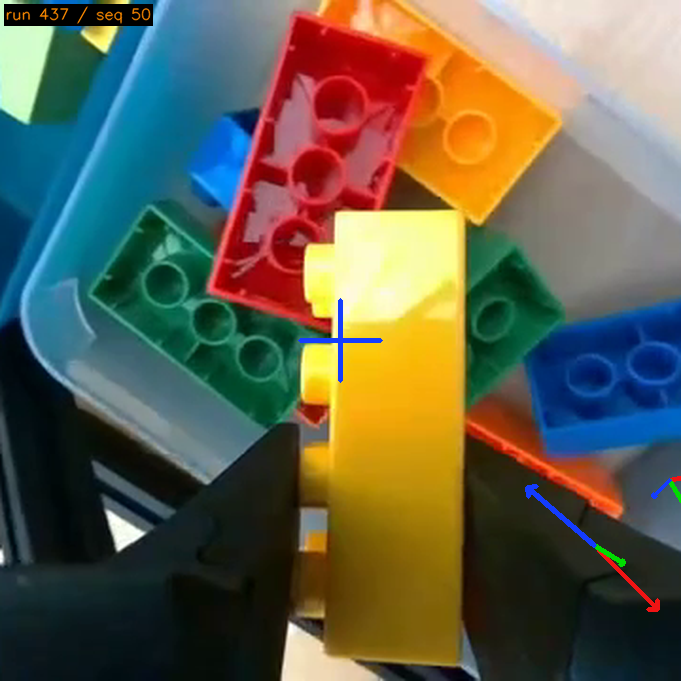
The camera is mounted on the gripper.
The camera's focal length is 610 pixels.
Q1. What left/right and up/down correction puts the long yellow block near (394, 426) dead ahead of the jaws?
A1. 0.4 cm right and 1.6 cm up to line up with the long yellow block near (394, 426).

